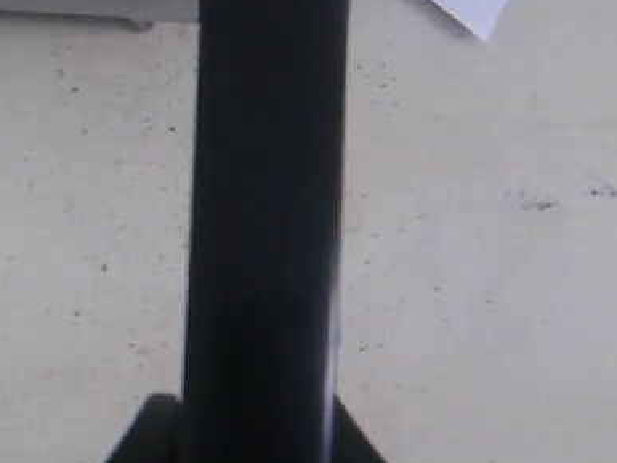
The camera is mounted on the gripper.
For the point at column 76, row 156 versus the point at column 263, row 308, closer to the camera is the point at column 263, row 308.
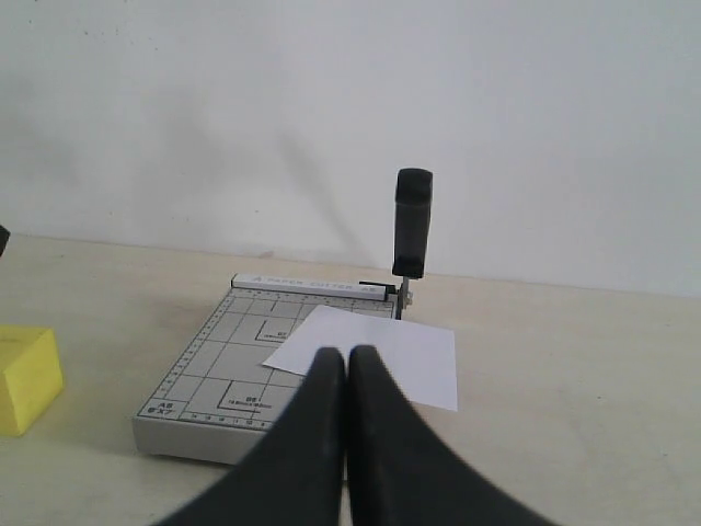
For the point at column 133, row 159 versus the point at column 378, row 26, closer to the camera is the point at column 378, row 26.
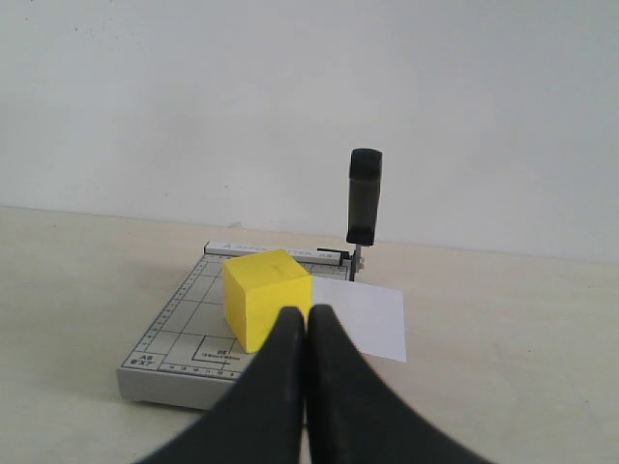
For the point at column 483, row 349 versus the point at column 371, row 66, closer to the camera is the point at column 483, row 349.
